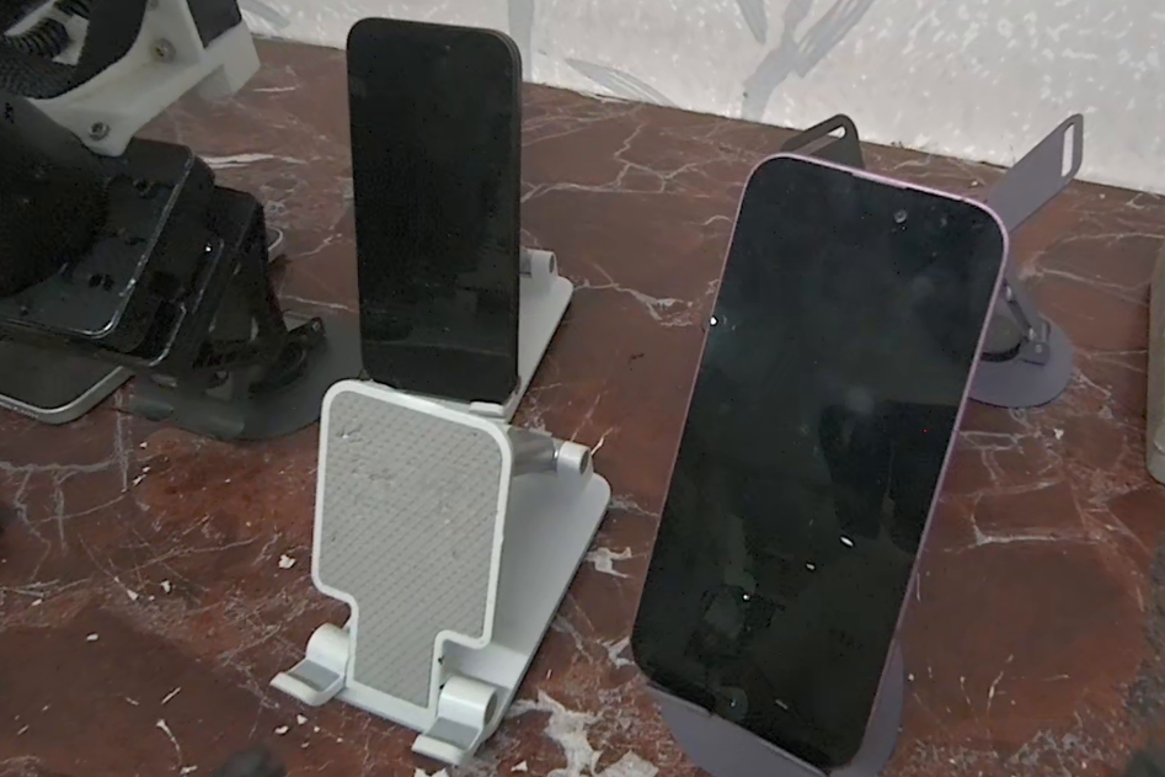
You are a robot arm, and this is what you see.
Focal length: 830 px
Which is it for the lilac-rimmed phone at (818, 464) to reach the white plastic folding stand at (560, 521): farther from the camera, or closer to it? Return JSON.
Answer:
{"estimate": "farther"}
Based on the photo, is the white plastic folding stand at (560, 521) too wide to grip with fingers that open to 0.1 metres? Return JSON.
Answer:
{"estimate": false}
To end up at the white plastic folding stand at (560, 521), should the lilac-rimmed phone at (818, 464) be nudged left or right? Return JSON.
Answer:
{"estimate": "left"}
